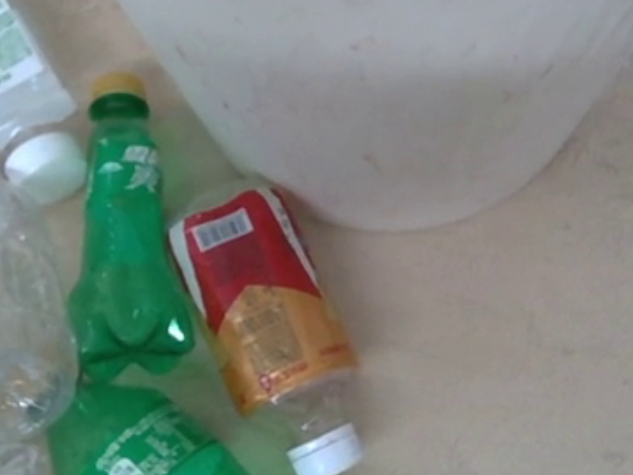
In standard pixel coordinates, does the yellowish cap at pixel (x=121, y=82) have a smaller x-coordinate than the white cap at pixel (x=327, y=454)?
yes
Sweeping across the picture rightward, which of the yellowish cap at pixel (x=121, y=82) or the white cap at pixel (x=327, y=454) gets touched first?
the yellowish cap
